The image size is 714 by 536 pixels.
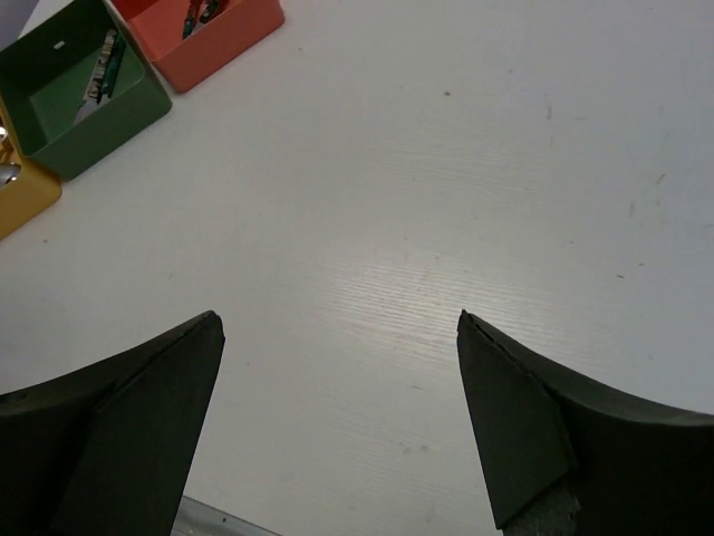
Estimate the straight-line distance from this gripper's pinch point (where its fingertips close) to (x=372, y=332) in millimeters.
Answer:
281

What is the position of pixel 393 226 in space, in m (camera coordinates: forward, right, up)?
(0.458, 0.037, 0.051)

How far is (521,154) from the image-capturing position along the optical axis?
453 mm

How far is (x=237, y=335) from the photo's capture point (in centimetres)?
45.6

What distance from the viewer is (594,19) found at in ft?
1.60

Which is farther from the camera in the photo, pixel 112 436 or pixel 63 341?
pixel 63 341

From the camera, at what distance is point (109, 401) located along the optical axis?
3.20 inches

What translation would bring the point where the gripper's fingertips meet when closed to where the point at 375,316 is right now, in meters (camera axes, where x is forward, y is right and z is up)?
(0.281, 0.024, -0.025)

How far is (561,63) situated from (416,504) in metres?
0.48

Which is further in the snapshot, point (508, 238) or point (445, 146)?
point (445, 146)

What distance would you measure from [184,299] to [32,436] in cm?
44.5

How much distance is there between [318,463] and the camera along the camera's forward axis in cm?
39.9

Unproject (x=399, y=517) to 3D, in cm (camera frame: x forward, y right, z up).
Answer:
(37.1, 3.6, -20.7)

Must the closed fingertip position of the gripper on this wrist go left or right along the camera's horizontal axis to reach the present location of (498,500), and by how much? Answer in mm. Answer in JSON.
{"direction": "right", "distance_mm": 41}

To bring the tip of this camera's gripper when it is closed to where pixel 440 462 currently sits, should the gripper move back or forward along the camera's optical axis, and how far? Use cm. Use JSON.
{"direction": "forward", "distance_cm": 22.8}

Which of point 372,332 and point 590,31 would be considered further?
point 590,31

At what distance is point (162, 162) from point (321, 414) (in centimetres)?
37.6

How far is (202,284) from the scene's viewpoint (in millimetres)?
484

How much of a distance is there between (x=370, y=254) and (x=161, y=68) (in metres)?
0.36

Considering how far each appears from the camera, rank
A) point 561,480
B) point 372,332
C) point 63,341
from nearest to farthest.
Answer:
point 561,480 < point 372,332 < point 63,341

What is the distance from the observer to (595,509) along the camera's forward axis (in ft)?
0.22

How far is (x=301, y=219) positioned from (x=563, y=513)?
0.43 metres

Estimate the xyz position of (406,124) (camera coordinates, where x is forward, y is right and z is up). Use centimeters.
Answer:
(49.3, 5.6, 17.0)

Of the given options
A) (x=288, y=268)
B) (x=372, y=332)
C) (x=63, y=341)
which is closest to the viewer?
(x=372, y=332)

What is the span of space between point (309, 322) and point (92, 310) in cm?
26.8

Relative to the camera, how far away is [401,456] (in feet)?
1.26

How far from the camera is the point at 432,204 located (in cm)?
45.6
